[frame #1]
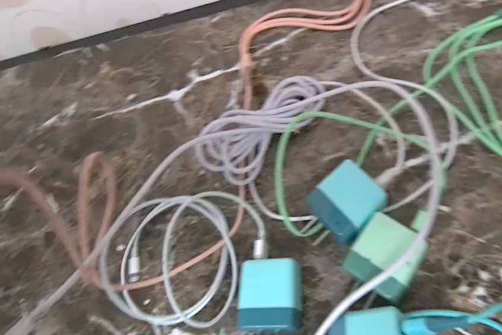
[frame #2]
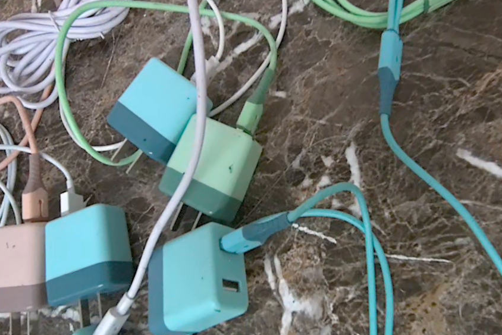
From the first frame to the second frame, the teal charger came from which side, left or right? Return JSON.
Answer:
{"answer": "right"}
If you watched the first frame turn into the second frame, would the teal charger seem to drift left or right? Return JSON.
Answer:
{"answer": "left"}
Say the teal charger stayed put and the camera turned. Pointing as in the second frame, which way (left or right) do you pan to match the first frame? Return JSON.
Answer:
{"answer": "left"}
